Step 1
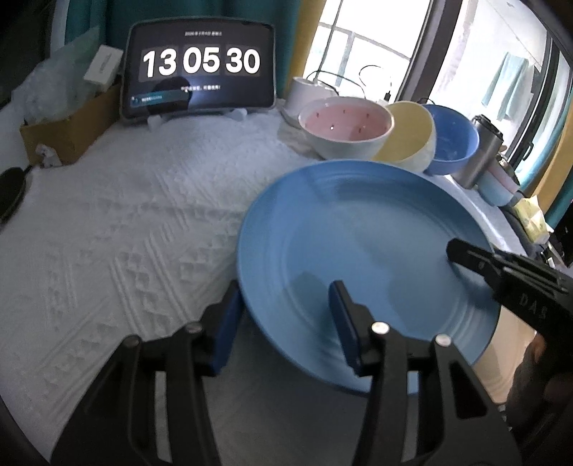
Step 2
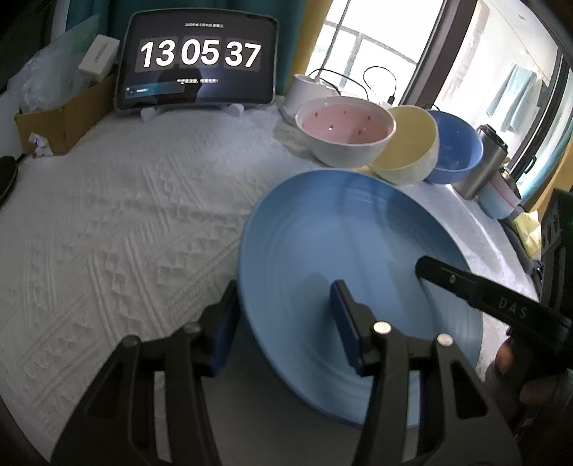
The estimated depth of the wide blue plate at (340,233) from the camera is 0.163 meters.
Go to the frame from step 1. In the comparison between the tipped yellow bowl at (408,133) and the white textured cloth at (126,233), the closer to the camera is the white textured cloth.
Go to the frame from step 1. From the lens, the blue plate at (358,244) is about 0.161 meters away.
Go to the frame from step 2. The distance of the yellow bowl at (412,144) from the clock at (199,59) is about 0.324 meters.
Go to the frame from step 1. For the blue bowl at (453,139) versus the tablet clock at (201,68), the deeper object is the blue bowl.
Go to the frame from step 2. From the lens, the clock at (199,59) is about 0.230 meters away.
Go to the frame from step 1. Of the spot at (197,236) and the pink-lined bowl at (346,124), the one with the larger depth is the pink-lined bowl at (346,124).
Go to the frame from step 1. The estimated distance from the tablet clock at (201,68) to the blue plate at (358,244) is 0.327 meters.
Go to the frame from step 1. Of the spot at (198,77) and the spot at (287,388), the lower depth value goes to the spot at (287,388).
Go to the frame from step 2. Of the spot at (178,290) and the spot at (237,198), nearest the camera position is the spot at (178,290).
